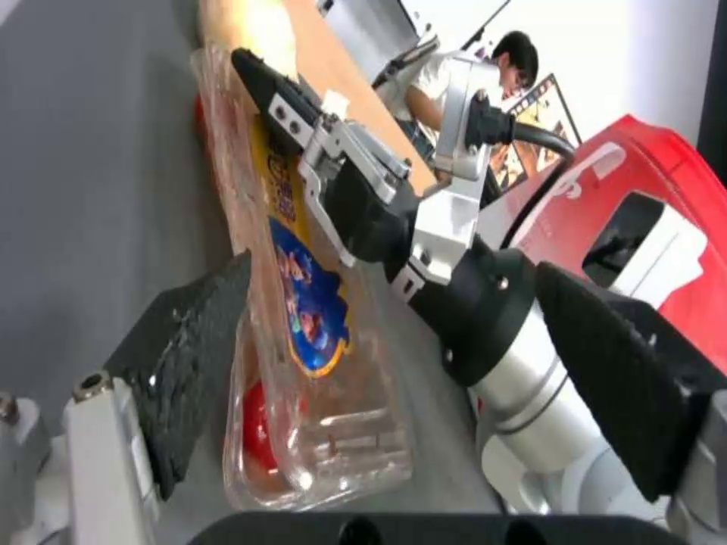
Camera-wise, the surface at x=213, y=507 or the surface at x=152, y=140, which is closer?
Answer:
surface at x=213, y=507
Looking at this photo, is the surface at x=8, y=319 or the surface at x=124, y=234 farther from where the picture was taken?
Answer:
surface at x=124, y=234
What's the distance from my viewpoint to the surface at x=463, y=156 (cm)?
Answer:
17.8
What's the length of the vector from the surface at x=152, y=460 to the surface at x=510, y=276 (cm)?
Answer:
17.3
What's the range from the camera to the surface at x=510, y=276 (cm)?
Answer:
19.6
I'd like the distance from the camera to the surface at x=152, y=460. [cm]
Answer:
7.9
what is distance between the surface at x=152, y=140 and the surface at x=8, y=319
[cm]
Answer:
9.8
